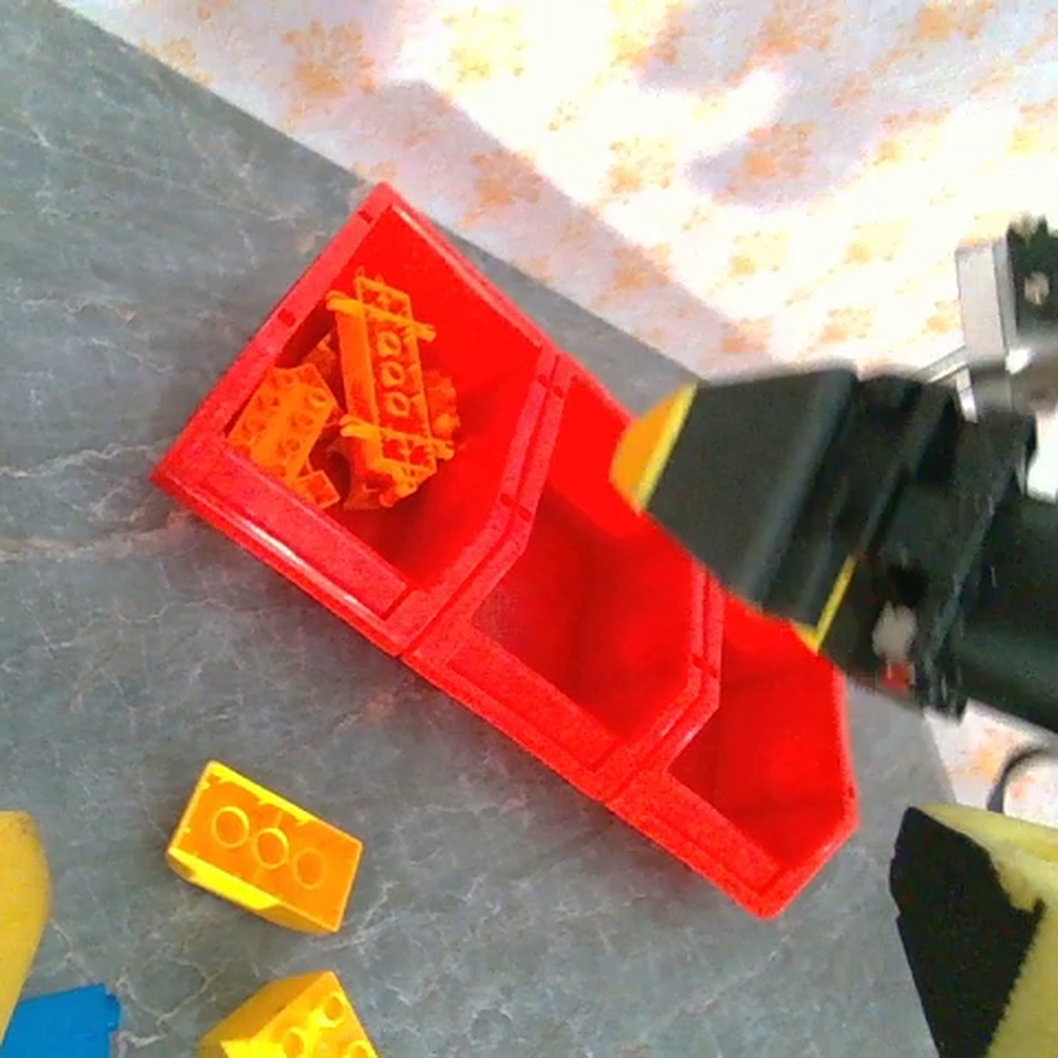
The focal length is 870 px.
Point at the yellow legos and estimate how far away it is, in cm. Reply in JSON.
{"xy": [265, 845], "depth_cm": 28.6}
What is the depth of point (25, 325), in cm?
33.9
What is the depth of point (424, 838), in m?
0.353
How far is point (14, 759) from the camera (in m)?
0.268
